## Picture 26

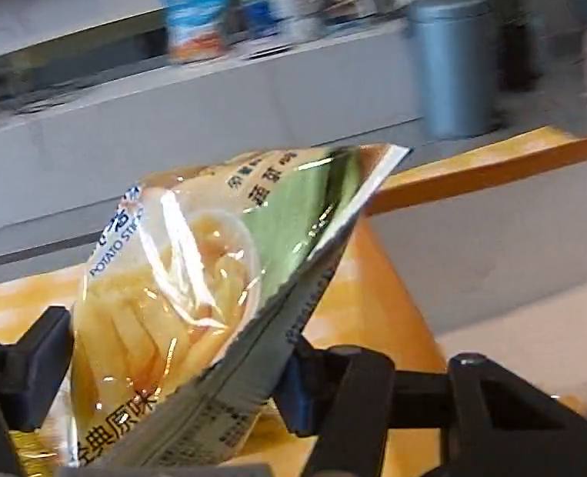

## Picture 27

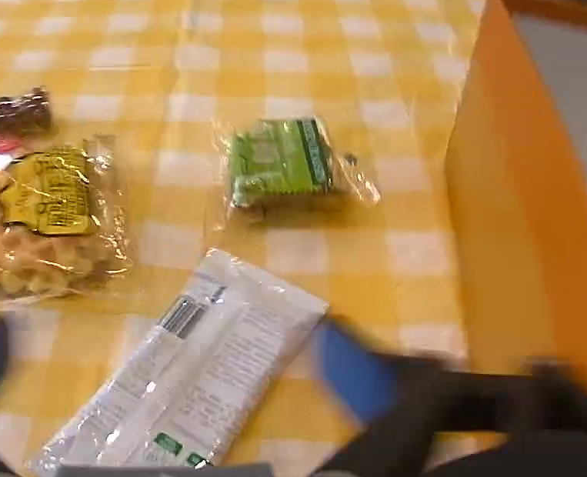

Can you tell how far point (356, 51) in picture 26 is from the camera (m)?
1.66m.

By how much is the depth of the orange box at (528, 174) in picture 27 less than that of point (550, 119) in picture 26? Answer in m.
1.42m.

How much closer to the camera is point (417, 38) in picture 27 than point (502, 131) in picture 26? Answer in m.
1.22m.

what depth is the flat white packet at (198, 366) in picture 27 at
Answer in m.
0.23m.

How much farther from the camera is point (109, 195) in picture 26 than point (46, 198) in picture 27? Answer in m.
1.40m.

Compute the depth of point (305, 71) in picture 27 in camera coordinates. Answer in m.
0.39m.

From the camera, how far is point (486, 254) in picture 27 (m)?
0.25m.

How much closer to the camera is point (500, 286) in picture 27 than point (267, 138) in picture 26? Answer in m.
1.47m.

